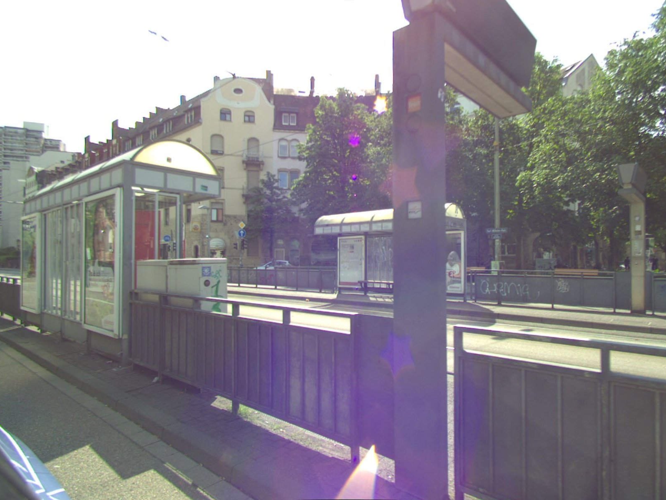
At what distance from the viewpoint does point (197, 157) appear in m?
6.24

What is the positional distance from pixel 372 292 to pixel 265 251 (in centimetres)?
3101

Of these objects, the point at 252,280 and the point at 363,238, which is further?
the point at 252,280

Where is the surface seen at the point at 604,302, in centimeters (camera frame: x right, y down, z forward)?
(665, 126, 989)

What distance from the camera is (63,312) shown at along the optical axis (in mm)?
7033

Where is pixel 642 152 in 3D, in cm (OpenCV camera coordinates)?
(1258, -385, 1630)

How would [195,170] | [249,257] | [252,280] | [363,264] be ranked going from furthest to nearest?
[249,257] → [252,280] → [363,264] → [195,170]

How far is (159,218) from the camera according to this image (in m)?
5.75

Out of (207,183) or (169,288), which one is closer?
(169,288)

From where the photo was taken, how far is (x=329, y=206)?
2840cm

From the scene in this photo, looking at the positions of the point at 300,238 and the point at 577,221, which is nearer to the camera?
the point at 577,221

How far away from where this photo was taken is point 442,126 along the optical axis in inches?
87.1

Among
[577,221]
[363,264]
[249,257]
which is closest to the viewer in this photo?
[363,264]

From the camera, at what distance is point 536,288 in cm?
1098

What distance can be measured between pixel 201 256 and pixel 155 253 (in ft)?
5.27

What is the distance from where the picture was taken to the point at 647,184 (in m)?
15.3

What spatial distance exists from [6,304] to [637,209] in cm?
2400

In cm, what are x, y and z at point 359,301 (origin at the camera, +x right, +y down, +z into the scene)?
(83, 155, 1280)

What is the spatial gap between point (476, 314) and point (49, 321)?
29.5 ft

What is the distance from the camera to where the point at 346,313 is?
1116 centimetres

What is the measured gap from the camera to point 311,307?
42.0 ft

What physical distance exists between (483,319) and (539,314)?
1.24m

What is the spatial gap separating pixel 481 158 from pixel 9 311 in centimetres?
1994
